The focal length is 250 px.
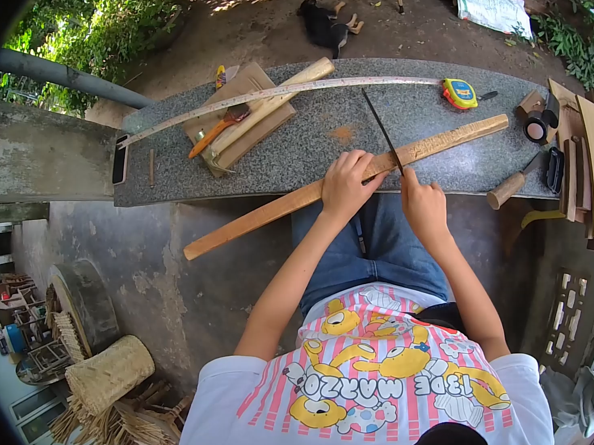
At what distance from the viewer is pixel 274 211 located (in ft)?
1.525

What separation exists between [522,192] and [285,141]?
519 millimetres

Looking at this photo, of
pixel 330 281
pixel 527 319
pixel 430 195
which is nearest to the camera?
pixel 430 195

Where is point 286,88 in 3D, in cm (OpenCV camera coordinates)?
(-2.8, -25.6, 42.6)

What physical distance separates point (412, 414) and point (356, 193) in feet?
1.092

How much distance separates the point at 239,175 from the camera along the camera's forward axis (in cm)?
51.3

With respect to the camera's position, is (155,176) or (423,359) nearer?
(423,359)

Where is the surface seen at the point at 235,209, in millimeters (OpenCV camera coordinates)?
(-292, -63, 1139)

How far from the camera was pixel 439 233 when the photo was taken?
0.330 m

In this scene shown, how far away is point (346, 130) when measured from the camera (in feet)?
1.490

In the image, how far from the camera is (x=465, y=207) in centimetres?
89.5

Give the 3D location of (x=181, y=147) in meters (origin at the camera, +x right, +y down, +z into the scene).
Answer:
(-0.297, -0.187, 0.555)

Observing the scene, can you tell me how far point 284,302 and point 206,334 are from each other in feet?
3.834

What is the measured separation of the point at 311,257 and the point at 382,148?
24.3 centimetres

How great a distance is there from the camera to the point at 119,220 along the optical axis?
1452 mm

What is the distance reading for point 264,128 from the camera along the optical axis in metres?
0.478

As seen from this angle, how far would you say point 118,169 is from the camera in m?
0.618

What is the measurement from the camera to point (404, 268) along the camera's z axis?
0.468 m

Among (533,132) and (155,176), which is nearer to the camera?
(533,132)

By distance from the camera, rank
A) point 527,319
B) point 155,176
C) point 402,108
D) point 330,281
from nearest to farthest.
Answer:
point 402,108 < point 330,281 < point 155,176 < point 527,319

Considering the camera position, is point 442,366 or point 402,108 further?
point 402,108

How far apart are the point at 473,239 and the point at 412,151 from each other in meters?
0.769

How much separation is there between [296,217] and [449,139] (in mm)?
382
